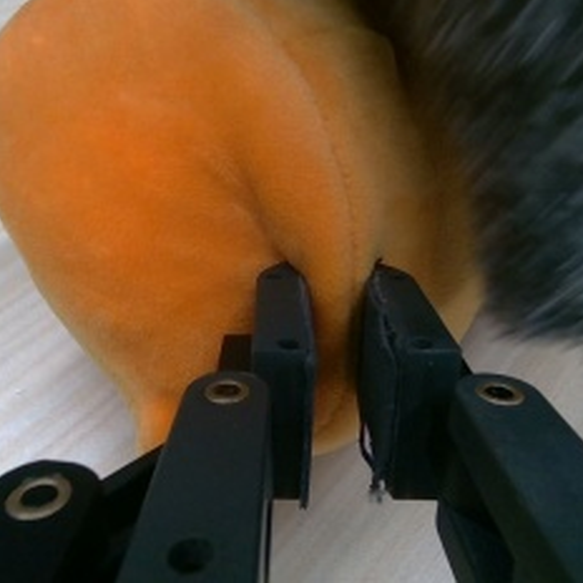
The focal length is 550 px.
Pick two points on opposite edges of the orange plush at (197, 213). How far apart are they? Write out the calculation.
Physical size ≈ 8.2 cm
Endpoints: (57, 310), (395, 79)
Size in the image = √((395 − 57)² + (310 − 79)²) = 409 px
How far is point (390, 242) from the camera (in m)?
0.10
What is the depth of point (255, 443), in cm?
6.1
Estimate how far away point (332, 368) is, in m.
0.10
